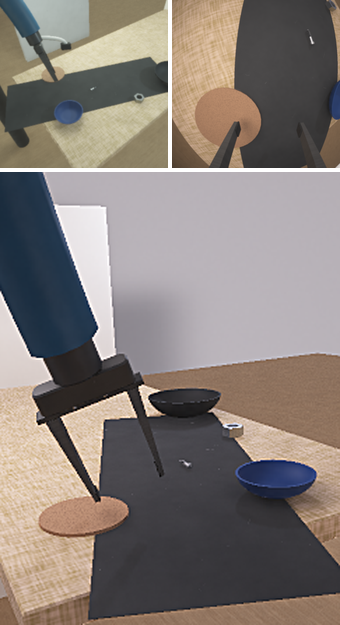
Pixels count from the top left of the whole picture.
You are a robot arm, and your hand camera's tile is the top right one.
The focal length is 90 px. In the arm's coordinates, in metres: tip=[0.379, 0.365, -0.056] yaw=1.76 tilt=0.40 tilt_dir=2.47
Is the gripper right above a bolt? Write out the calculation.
Bolt: pixel (310, 37)
Spot straight below the gripper: (262, 116)
Error right in the image ~ 0.087 m
Error up in the image ~ 0.135 m
Image right, in the arm's axes = (cos(yaw), sin(yaw)) = (cos(1.76), sin(1.76)) = (-0.188, 0.982)
Image up, in the arm's axes = (-sin(yaw), cos(yaw)) = (-0.982, -0.188)
Move = error right * image right + error up * image up = 0.087 * (-0.188, 0.982) + 0.135 * (-0.982, -0.188) = (-0.149, 0.060) m
Target = tip + move = (0.379, 0.365) + (-0.149, 0.060) = (0.230, 0.425) m
Length of the move = sqrt((-0.149)**2 + 0.060**2) = 0.161 m
Lined up (within 0.02 m)? 0.161 >= 0.02, so no
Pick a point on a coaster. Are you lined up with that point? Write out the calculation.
Coaster: pixel (224, 114)
Spot straight below the gripper: (262, 116)
Error right in the image ~ -0.057 m
Error up in the image ~ 0.010 m
Image right, in the arm's axes = (cos(yaw), sin(yaw)) = (cos(1.76), sin(1.76)) = (-0.188, 0.982)
Image up, in the arm's axes = (-sin(yaw), cos(yaw)) = (-0.982, -0.188)
Move = error right * image right + error up * image up = -0.057 * (-0.188, 0.982) + 0.010 * (-0.982, -0.188) = (0.001, -0.058) m
Target = tip + move = (0.379, 0.365) + (0.001, -0.058) = (0.380, 0.307) m
Length of the move = sqrt(0.001**2 + (-0.058)**2) = 0.058 m
Lined up (within 0.02 m)? 0.058 >= 0.02, so no
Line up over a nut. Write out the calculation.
Nut: pixel (330, 6)
Spot straight below the gripper: (262, 116)
Error right in the image ~ 0.183 m
Error up in the image ~ 0.266 m
Image right, in the arm's axes = (cos(yaw), sin(yaw)) = (cos(1.76), sin(1.76)) = (-0.188, 0.982)
Image up, in the arm's axes = (-sin(yaw), cos(yaw)) = (-0.982, -0.188)
Move = error right * image right + error up * image up = 0.183 * (-0.188, 0.982) + 0.266 * (-0.982, -0.188) = (-0.296, 0.130) m
Target = tip + move = (0.379, 0.365) + (-0.296, 0.130) = (0.083, 0.495) m
Length of the move = sqrt((-0.296)**2 + 0.130**2) = 0.323 m
Already lined up (within 0.02 m)? 0.323 >= 0.02, so no
